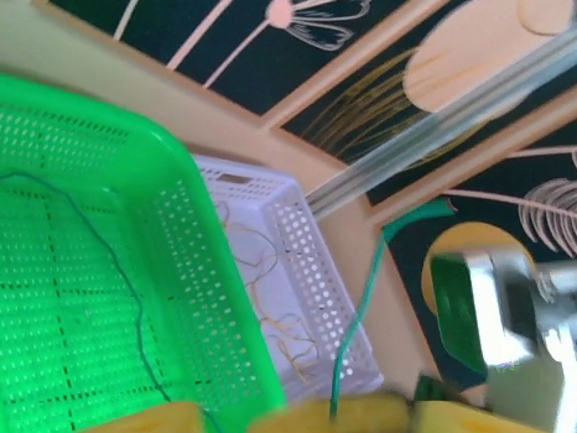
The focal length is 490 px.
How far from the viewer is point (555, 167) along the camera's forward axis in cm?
72.7

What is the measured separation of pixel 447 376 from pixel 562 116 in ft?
1.437

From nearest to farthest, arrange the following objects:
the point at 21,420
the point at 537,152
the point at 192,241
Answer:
1. the point at 21,420
2. the point at 192,241
3. the point at 537,152

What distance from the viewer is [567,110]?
2.395 ft

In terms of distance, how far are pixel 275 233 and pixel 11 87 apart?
1.468 ft

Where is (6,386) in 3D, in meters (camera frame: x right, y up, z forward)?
(-0.218, -0.132, 0.376)

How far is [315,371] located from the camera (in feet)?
2.249

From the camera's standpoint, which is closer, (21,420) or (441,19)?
(21,420)

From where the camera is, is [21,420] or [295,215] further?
[295,215]

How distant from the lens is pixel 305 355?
2.294 ft

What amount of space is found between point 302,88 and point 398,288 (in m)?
0.380

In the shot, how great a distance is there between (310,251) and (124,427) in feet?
2.211

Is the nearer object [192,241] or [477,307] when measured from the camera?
[477,307]

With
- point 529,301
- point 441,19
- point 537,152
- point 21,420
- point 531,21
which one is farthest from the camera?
point 537,152

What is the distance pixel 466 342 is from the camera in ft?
0.570

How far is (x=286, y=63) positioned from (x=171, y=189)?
0.735 ft

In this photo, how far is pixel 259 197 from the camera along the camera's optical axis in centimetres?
76.4

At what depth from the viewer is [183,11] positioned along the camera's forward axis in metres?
0.523

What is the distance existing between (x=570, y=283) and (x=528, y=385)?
41mm

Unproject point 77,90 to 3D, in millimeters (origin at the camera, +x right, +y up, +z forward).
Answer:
(-239, 142, 570)

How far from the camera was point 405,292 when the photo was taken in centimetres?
83.3

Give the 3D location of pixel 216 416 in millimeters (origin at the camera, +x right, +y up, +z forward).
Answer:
(-72, -199, 478)

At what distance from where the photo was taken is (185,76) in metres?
0.600
